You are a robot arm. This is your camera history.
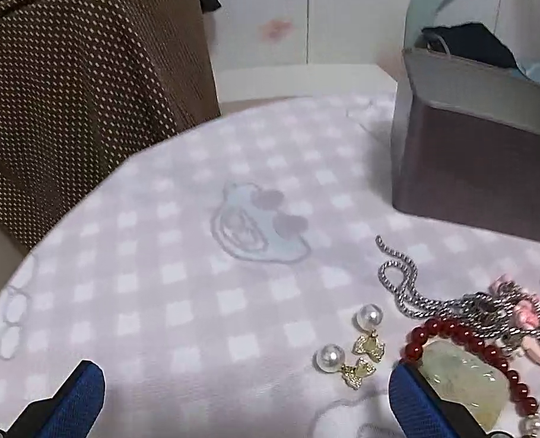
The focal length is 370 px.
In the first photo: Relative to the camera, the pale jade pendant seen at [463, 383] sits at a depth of 12 cm.
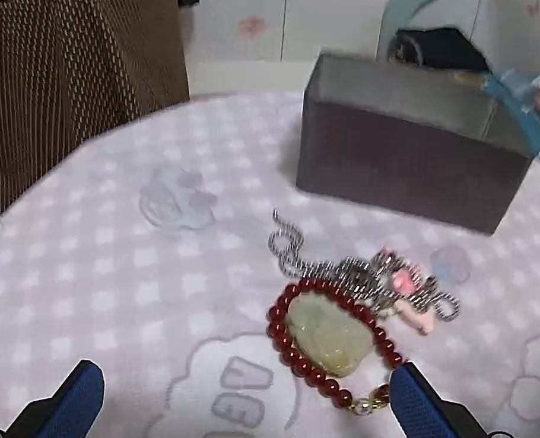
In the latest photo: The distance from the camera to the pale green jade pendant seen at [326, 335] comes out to 16 cm.
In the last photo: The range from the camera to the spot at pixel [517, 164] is 18 cm.
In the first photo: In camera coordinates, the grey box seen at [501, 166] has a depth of 16 cm.
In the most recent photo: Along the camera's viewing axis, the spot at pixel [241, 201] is 23 cm out.
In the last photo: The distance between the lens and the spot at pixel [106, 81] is 52 cm.
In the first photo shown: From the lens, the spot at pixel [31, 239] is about 71 cm away.
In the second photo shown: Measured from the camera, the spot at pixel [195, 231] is 21 cm away.
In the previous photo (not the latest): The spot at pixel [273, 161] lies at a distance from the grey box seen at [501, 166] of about 14 cm.
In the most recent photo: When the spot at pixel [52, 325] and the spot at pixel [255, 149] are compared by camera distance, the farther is the spot at pixel [255, 149].
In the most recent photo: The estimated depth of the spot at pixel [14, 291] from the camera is 17 cm.
